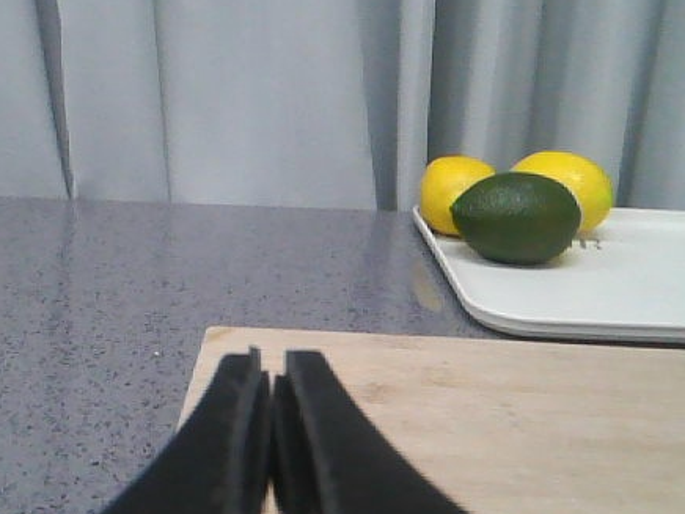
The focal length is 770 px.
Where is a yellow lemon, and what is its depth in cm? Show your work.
Location: (450, 175)
Opposite edges: (429, 224), (467, 157)
Span in the image = √((467 - 429)² + (224 - 157)²) = 77 px
Real span ≈ 6.2 cm
Depth = focal length × real span / span in the image = 770 × 6.2 / 77 = 62.0 cm
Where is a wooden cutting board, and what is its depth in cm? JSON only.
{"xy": [618, 461], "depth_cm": 28.9}
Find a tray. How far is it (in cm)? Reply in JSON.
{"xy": [655, 274], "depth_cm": 54.6}
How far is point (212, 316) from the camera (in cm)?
45.0
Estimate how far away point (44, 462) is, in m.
0.302
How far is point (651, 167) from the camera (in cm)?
73.2
